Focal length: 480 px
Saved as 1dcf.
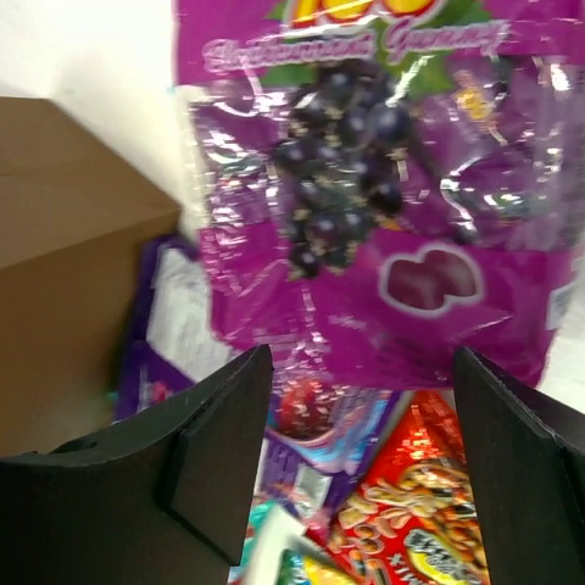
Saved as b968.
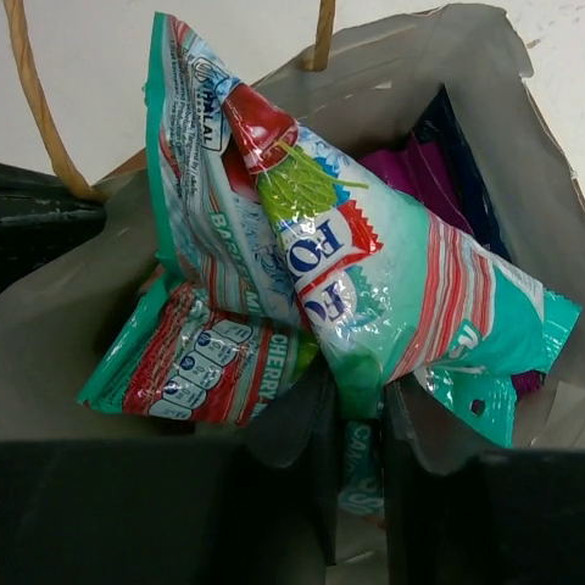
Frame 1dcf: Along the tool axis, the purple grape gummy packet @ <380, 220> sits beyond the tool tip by 3.5 cm.
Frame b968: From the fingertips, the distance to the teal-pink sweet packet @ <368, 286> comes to 4.5 cm.
